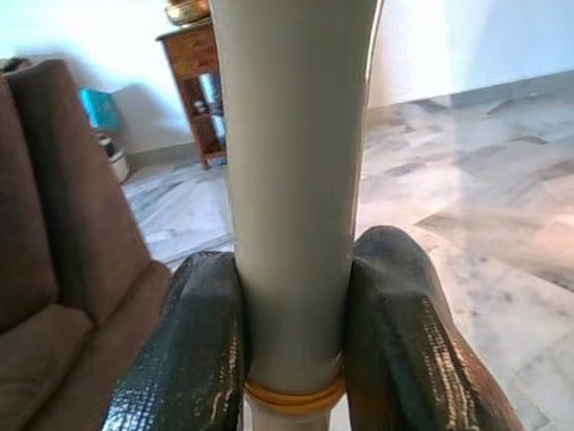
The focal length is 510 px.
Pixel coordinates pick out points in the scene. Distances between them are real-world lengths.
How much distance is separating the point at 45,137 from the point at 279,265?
75.9 cm

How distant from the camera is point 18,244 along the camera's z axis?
2.341 ft

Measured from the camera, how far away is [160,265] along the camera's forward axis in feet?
2.90

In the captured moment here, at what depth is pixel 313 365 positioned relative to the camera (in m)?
0.09

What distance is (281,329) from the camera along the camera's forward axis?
0.289 ft

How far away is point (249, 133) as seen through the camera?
0.238 ft

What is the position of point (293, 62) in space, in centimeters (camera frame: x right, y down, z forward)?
(0.1, -1.9, 6.6)

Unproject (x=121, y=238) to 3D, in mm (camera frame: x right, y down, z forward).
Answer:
(-269, 36, 814)

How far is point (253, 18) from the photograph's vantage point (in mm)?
64

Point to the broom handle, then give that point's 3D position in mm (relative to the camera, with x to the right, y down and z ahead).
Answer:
[294,133], at (1, -11, 71)

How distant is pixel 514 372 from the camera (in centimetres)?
101.2

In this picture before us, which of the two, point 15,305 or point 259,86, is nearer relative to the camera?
point 259,86

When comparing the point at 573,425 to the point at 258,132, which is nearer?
the point at 258,132

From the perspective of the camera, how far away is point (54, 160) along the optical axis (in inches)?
29.32

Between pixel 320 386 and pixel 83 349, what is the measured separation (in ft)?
2.38

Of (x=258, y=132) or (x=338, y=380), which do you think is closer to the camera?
(x=258, y=132)

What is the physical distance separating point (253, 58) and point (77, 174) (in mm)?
765
